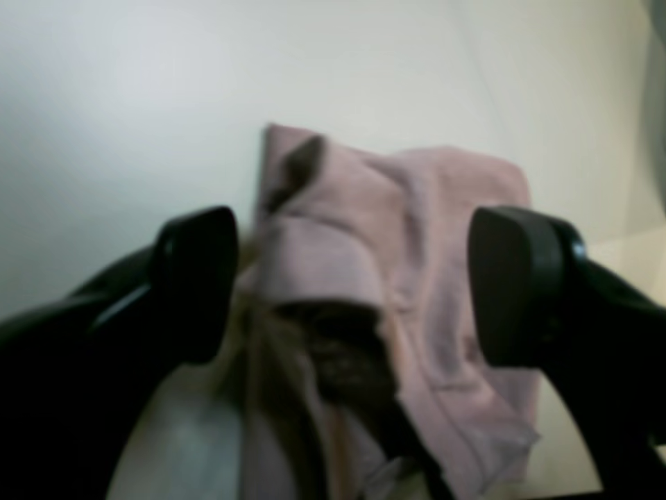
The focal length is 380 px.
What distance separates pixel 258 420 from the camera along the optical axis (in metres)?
0.170

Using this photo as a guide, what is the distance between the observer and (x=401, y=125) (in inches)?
9.79

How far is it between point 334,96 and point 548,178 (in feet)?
0.787

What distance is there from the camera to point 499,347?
8.1 cm

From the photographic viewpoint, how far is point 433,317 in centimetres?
20.3

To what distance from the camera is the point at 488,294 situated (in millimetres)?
86

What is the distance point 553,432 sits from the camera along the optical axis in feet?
1.126

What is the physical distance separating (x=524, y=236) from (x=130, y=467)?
0.576 feet

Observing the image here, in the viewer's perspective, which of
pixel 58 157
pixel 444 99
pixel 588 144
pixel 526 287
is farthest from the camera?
pixel 588 144

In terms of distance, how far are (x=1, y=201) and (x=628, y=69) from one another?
0.623 metres

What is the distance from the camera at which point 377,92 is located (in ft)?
0.785

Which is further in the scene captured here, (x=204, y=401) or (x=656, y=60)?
(x=656, y=60)

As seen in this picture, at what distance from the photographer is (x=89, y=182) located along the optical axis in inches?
6.31

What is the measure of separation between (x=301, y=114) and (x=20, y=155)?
0.124 m

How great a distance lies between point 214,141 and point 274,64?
5.6 cm

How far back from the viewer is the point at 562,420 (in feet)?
1.149

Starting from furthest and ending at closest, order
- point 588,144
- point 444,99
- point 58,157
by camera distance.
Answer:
point 588,144, point 444,99, point 58,157

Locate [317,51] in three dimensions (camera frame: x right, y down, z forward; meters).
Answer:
(-0.009, -0.114, 0.218)

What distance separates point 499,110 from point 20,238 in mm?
320

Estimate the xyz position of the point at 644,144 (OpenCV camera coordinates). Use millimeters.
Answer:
(418, -141, 476)

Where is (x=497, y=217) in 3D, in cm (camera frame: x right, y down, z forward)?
(3.7, -0.7, 8.2)

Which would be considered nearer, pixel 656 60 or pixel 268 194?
pixel 268 194

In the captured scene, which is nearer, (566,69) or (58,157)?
(58,157)
